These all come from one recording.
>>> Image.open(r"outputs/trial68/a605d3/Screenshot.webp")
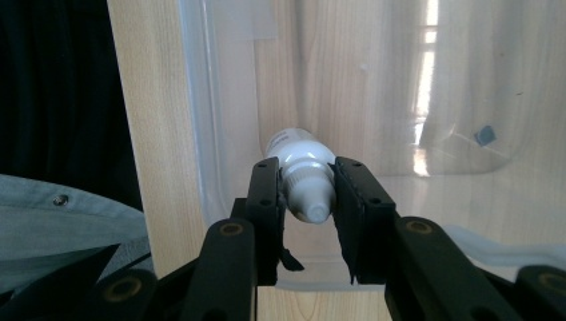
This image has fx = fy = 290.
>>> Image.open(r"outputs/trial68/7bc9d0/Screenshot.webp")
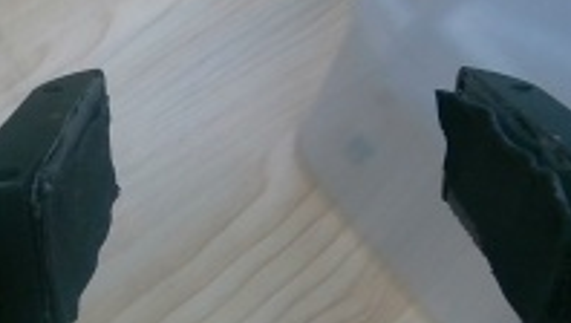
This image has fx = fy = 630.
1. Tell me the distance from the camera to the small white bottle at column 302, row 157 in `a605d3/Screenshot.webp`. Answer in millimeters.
110 mm
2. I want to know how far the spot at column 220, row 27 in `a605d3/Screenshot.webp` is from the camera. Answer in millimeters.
178 mm
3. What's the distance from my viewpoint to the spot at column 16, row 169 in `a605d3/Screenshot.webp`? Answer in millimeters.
207 mm
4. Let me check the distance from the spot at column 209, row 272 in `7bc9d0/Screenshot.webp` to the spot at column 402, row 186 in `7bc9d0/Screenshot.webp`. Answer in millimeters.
93 mm
